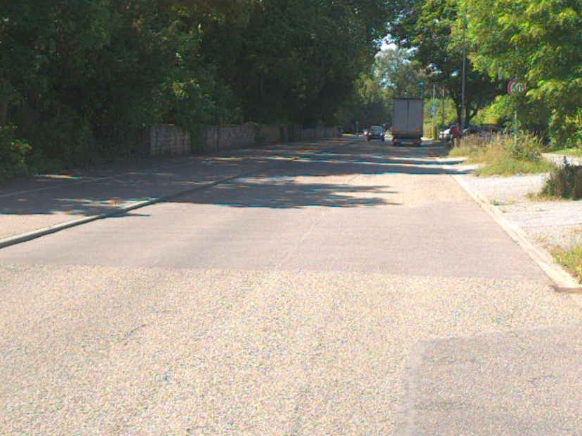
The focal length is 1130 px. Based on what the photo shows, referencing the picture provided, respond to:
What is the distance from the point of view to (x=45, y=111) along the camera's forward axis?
101ft

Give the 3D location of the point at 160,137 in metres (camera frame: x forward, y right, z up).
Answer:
(43.70, -4.93, 2.94)

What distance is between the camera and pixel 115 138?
129 ft

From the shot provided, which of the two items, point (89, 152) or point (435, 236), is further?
point (89, 152)

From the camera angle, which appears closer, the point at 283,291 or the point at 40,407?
the point at 40,407

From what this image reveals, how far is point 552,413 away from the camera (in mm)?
6014

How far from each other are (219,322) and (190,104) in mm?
39791

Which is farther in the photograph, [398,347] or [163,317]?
[163,317]

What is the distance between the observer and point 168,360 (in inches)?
289

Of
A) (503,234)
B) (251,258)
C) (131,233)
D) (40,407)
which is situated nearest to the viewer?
(40,407)

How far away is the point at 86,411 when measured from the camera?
6.03 meters

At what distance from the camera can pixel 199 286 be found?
10.7 metres

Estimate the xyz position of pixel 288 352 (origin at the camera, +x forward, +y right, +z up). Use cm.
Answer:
(764, -1, -85)

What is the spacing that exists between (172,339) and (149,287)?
2.54 meters

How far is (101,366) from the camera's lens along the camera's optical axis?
7194 mm

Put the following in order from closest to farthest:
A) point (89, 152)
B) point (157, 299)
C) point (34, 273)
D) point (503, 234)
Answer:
point (157, 299), point (34, 273), point (503, 234), point (89, 152)

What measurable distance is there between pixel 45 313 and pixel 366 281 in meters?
3.34

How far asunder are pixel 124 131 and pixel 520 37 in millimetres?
20016

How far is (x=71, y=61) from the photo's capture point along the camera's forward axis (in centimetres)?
2727

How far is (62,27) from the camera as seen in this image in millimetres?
25154

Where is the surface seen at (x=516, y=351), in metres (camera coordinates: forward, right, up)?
(7.69, 1.53, -0.87)

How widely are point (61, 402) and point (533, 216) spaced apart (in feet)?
48.9

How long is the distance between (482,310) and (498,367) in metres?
2.29
